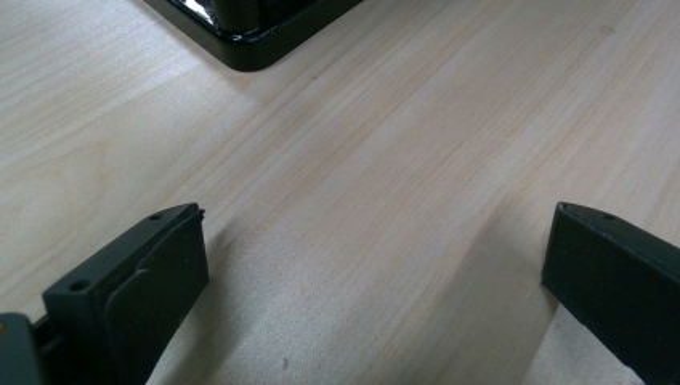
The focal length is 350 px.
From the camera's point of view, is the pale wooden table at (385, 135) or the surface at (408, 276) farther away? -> pale wooden table at (385, 135)
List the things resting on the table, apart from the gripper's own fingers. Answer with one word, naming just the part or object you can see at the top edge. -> Base
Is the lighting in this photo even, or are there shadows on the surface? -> There are soft shadows
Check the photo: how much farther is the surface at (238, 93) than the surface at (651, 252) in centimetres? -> 6.3
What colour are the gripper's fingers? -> The gripper's fingers are black.
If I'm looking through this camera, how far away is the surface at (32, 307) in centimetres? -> 9.3
